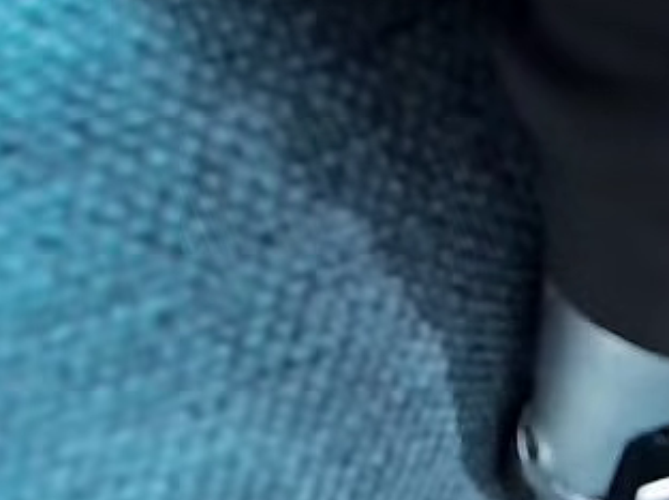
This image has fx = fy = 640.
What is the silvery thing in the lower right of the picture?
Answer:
A rounded metal part
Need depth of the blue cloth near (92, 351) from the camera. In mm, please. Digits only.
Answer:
83
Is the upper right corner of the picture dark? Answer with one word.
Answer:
Yes
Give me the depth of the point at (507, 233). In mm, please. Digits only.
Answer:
88
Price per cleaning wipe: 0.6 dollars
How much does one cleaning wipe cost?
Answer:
One cleaning wipe costs 0.6 dollars.
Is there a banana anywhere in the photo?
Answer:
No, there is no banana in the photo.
